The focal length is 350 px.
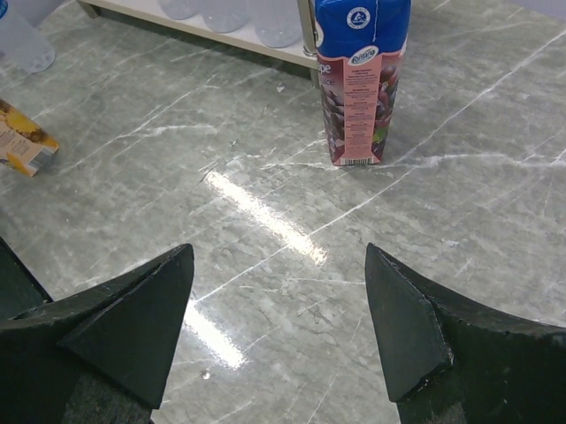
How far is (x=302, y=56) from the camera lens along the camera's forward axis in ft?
1.418

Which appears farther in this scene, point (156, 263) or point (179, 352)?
point (179, 352)

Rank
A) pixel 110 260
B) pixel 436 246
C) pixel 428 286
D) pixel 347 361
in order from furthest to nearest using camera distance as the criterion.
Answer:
pixel 110 260 > pixel 436 246 > pixel 347 361 > pixel 428 286

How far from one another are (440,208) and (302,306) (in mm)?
196

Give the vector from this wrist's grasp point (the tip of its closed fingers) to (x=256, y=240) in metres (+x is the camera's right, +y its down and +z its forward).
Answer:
(-0.035, 0.019, 0.277)

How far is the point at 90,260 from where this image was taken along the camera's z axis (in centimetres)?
45.8

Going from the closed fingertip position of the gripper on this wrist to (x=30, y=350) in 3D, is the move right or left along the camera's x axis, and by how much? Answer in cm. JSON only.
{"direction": "left", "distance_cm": 3.8}

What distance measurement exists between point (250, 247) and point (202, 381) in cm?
15.7

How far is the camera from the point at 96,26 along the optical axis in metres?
0.621

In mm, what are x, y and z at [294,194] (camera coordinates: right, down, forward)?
(6, -19, 439)

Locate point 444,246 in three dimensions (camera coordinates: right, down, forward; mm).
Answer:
(172, 40, 386)

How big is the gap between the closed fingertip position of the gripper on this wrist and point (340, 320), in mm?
258

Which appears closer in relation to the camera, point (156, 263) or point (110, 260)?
point (156, 263)

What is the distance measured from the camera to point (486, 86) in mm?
445

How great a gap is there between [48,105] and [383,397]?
65.4cm

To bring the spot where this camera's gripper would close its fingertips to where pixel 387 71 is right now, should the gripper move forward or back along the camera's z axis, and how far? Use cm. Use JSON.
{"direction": "forward", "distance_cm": 13.8}

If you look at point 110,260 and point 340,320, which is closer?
point 340,320

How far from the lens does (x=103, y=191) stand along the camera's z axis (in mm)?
493

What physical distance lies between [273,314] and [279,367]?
5.6cm

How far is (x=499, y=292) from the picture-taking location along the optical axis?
1.182ft

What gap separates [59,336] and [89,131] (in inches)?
22.09

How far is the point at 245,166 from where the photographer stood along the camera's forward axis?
1.527 feet

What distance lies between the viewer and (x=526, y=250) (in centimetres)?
37.0

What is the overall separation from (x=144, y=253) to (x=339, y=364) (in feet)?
0.899

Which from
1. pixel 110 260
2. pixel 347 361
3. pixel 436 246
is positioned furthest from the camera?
pixel 110 260

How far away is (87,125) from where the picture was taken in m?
0.542

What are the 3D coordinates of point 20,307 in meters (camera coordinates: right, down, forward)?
(-0.350, 0.128, 0.448)
